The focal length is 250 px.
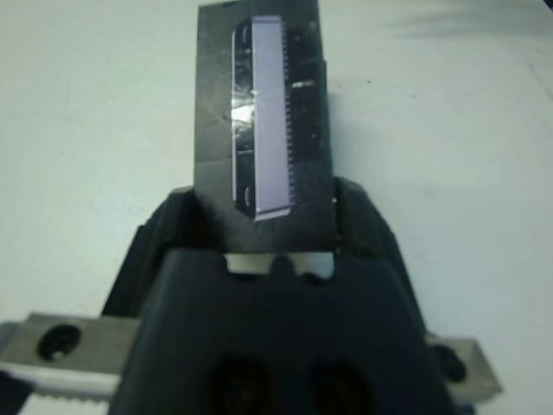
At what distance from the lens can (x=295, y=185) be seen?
9.3 centimetres

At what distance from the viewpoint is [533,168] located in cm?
13.2

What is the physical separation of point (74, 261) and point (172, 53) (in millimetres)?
173

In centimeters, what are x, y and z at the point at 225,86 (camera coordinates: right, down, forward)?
(-1.6, -5.1, 10.6)

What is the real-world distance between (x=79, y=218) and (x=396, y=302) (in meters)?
0.16

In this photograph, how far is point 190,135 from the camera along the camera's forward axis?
0.537ft

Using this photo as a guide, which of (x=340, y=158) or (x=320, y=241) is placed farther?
(x=340, y=158)

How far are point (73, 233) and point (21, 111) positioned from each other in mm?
131

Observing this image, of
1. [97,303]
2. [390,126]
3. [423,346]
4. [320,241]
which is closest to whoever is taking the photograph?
[423,346]

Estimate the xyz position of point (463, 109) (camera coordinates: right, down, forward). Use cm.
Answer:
(12.2, -6.1, 15.4)

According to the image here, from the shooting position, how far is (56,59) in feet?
0.71

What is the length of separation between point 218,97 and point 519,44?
0.769ft

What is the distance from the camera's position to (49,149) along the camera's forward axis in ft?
0.55

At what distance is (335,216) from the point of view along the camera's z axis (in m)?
0.09

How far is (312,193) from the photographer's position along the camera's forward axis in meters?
0.09

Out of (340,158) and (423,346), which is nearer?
(423,346)

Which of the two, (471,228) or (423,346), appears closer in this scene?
(423,346)

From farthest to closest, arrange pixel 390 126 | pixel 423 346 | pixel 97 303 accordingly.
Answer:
pixel 390 126
pixel 97 303
pixel 423 346

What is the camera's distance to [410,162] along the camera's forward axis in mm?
140

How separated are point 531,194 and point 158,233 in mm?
175

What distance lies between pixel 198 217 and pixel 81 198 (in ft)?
0.32

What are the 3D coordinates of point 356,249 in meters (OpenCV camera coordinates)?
(0.027, 0.012, 0.073)

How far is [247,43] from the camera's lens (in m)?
0.11
